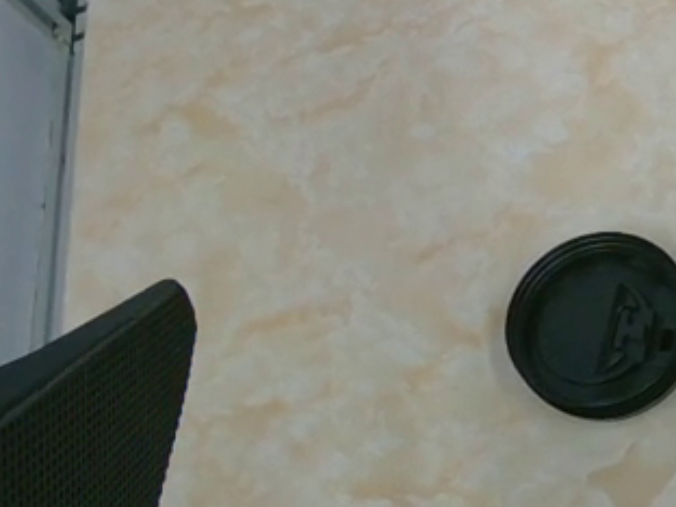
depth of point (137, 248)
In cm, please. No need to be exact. 63 cm.
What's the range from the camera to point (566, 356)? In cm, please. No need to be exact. 46 cm.
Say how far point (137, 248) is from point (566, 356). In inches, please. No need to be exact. 12 in.
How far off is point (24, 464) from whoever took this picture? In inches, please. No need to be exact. 4 in.
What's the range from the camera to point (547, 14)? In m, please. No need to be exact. 0.57 m.
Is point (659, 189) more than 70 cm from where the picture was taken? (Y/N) N.
